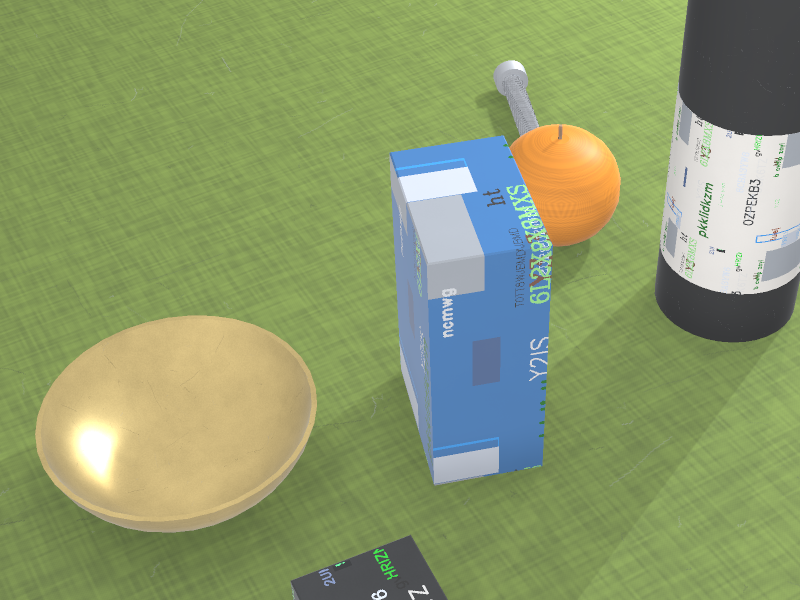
The range from the camera to the bolt near column 516, row 94 is 40 in.
The physical width of the bowl near column 177, row 422 comes out to 6 in.
As far as I can tell, the bowl near column 177, row 422 is 32 in from the camera.
